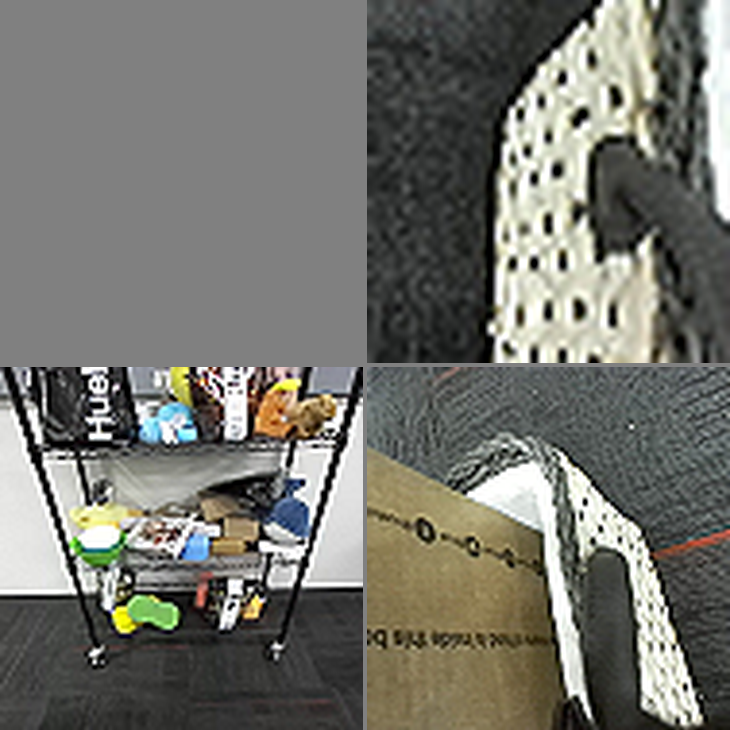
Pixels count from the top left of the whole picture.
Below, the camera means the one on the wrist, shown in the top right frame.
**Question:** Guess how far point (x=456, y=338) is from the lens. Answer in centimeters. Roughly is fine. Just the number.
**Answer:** 30

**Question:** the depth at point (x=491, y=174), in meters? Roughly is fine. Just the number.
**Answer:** 0.31

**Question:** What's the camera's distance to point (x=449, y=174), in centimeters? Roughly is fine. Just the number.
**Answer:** 30

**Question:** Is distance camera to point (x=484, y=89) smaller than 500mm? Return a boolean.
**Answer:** true

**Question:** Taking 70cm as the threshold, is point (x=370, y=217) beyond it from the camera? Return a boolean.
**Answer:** false

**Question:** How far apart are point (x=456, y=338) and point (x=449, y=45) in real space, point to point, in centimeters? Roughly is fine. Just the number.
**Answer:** 14

